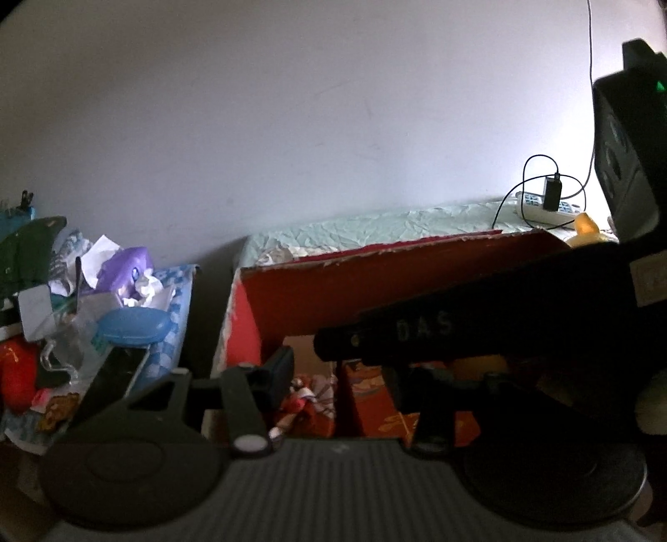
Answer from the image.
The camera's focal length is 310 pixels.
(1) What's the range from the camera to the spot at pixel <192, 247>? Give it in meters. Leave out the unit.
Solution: 0.618
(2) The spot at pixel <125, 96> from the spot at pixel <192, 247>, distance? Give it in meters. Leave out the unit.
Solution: 0.367
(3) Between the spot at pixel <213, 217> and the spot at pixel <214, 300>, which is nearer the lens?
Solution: spot at pixel <213, 217>
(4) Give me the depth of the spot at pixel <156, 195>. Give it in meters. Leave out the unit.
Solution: 0.545
